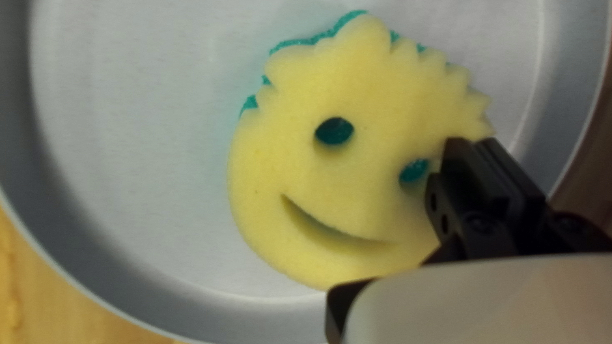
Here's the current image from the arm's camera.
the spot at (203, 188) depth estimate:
19.1 centimetres.
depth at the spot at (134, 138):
17.3 centimetres.
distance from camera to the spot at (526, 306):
7.1 centimetres.
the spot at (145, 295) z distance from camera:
19.5 centimetres.
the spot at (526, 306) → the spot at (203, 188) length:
14.6 centimetres.
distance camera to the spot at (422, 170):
16.2 centimetres.
